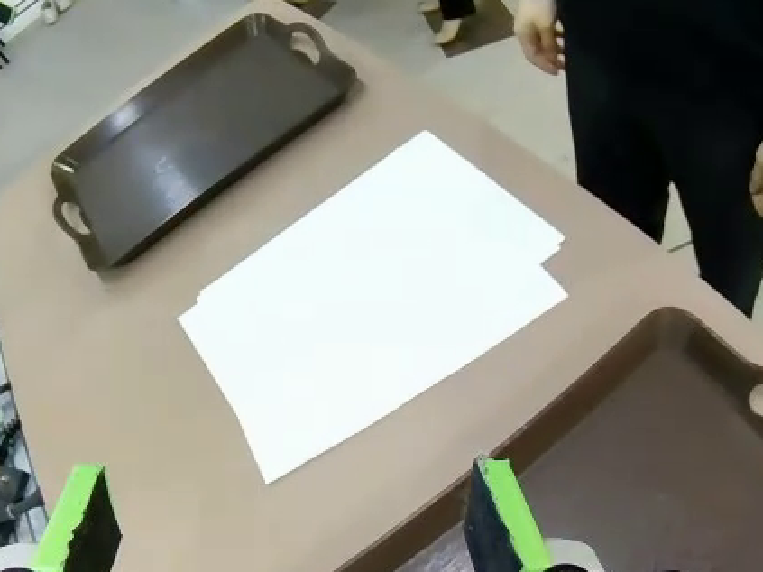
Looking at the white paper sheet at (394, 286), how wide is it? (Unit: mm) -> 328 millimeters.
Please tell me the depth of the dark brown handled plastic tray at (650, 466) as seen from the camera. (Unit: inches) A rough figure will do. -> 16 inches.
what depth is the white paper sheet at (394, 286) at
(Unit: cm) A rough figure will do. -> 59 centimeters.
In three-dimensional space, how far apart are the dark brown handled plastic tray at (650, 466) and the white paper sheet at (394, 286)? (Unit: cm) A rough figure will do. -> 28 centimeters.
